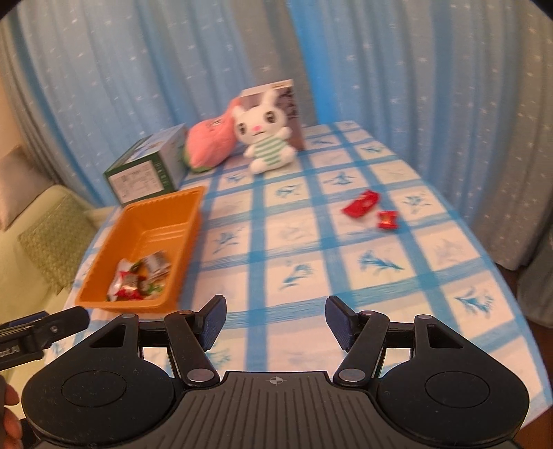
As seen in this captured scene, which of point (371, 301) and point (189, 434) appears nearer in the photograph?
point (189, 434)

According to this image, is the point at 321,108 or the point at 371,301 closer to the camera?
the point at 371,301

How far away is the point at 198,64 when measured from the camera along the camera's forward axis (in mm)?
722

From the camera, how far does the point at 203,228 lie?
0.507 metres

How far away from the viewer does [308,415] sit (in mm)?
44

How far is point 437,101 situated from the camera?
24.33 inches

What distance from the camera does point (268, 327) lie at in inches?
12.57

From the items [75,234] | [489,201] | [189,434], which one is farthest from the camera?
[75,234]

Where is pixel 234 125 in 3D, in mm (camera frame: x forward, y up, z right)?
(634, 301, -108)

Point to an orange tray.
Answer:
[194,207]

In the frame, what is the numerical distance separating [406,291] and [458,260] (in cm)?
10.2

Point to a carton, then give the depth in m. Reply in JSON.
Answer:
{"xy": [280, 103], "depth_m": 0.568}

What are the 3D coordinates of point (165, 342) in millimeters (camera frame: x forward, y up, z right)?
(81, -37, -39)

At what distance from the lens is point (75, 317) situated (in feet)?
0.473

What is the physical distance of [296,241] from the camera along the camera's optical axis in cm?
42.2

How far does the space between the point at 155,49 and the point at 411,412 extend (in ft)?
3.648

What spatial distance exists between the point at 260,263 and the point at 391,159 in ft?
1.267

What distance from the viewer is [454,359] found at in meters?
0.055

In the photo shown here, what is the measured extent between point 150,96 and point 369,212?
89.1cm
